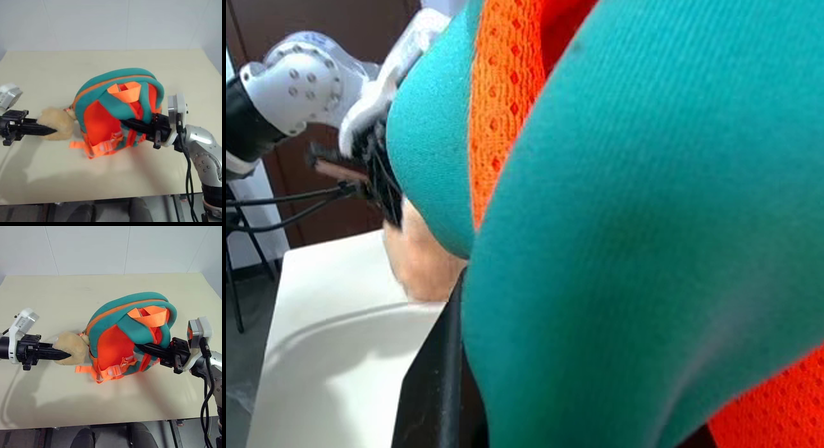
range to the point at column 736, row 45 = 5 cm
Distance (the point at column 473, row 95, the point at column 736, row 45) = 3 cm
range to the point at column 326, row 87 = 36 cm
the point at column 598, row 388 distance from lens = 6 cm
